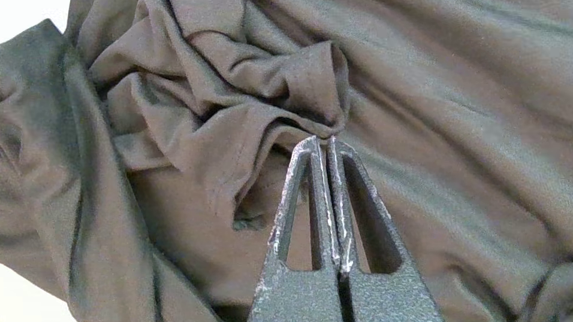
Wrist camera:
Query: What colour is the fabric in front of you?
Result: The fabric is a dull greyish brown.
Query: Is the camera more than 40 centimetres away from the spot at pixel (83, 46)? (yes/no)
Result: No.
Query: How far is the garment at (477, 112) from me, looking through this camera? In cm, please.
Result: 17.0 centimetres.
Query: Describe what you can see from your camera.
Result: A crumpled piece of soft fabric fills most of the view, with loose folds and a bunched-up part near the middle. My dark gripper fingers reach in from the bottom, with their tips together at the edge of the bunched part. Small patches of a bright white background show at the left side.
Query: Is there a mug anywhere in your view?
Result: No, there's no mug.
